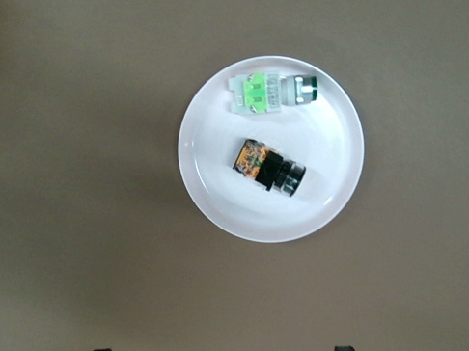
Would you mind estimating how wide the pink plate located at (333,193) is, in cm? 18.6 cm
